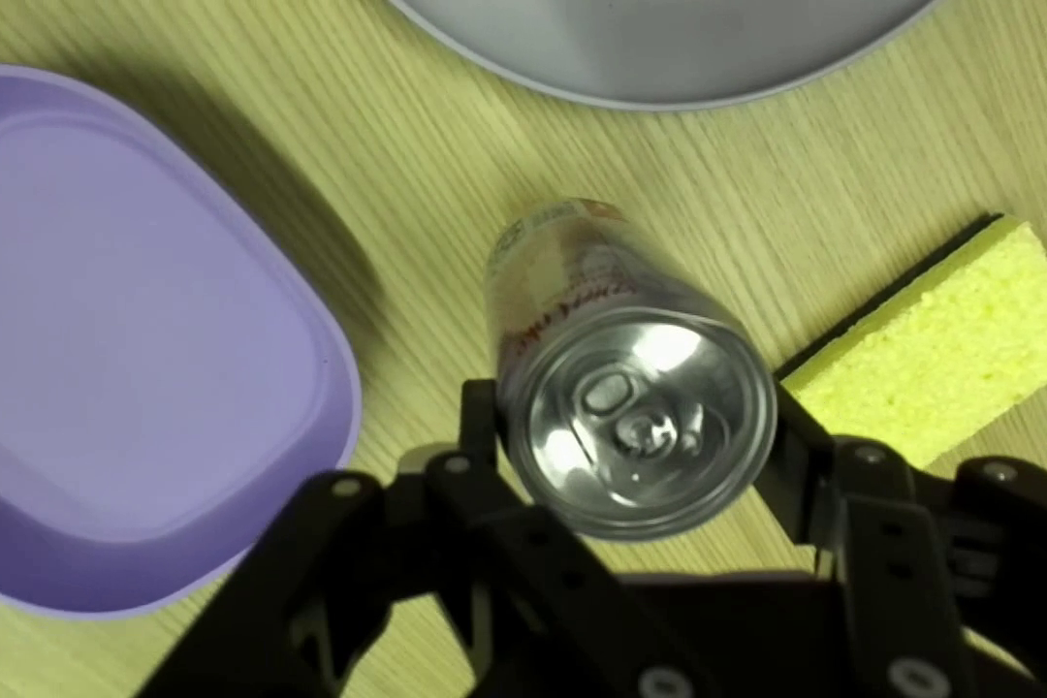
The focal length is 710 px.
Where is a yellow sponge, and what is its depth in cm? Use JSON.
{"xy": [938, 350], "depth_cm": 27.6}
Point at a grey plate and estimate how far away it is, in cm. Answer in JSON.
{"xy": [667, 48], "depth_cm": 23.4}
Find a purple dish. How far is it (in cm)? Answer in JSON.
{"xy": [86, 320], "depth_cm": 26.1}
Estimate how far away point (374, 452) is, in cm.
29.6
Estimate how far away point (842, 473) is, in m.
0.12
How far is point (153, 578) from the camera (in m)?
0.28
